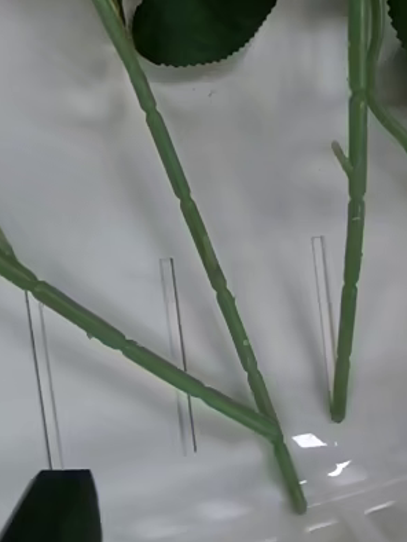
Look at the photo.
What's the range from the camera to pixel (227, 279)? 207 mm
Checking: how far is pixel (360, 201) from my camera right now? 214 mm
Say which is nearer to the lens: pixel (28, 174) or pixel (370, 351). Pixel (28, 174)
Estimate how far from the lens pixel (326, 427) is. 221 mm
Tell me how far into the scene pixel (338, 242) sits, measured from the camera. 215 mm
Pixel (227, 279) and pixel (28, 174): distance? 81 mm
